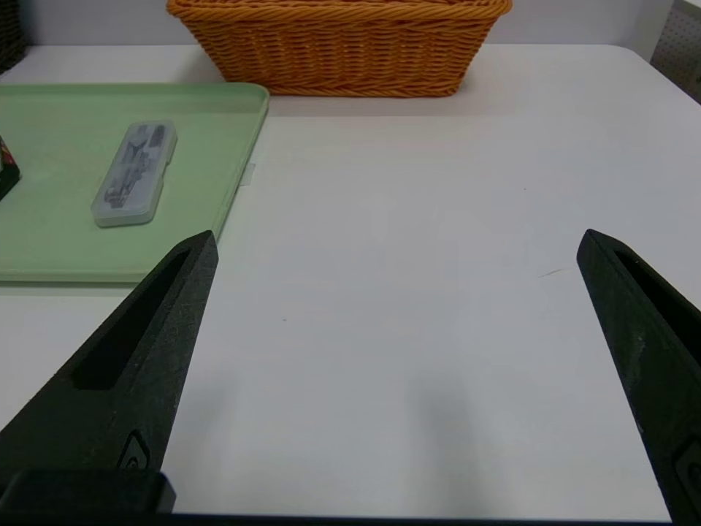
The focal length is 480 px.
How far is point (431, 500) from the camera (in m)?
0.18
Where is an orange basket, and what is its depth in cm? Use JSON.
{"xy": [336, 48], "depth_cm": 41.1}
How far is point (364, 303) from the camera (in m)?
0.25
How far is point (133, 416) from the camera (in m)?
0.07
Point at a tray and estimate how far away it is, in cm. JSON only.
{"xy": [67, 240], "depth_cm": 29.2}
